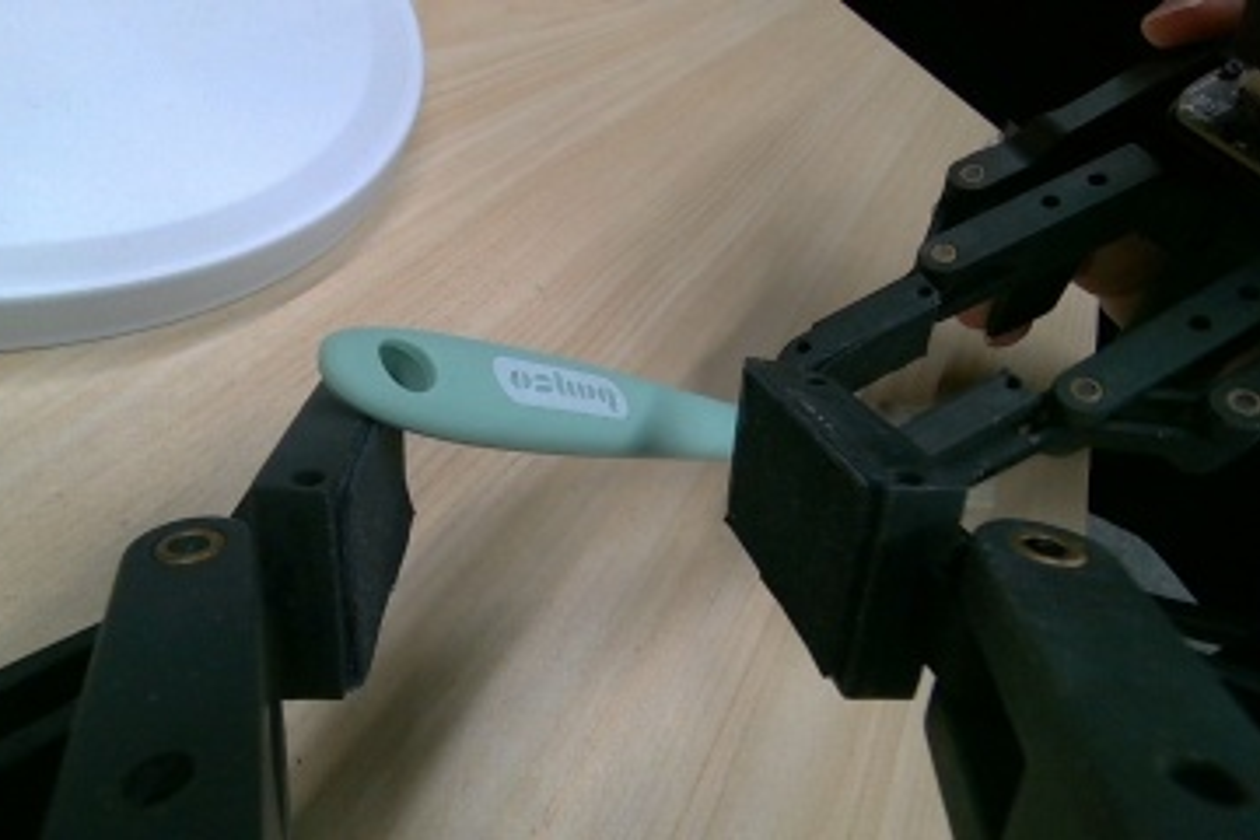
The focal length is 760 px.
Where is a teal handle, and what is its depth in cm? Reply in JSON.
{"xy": [474, 393], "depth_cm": 9.1}
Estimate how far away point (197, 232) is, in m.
0.136
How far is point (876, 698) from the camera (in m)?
0.081
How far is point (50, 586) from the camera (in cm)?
10.7
